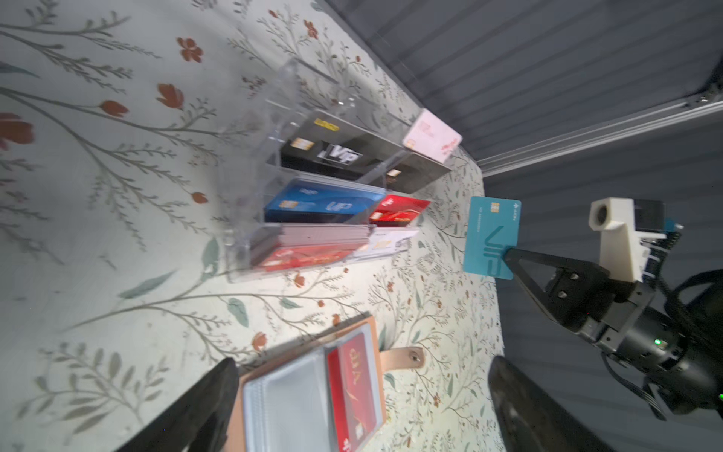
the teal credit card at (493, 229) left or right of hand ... Right.
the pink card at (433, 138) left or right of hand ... Right.
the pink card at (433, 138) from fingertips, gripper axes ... 70 mm to the right, 50 mm up, 182 mm forward.
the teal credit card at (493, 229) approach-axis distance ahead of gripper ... 199 mm.
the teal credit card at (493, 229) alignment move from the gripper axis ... 157 mm to the right, 48 mm down.
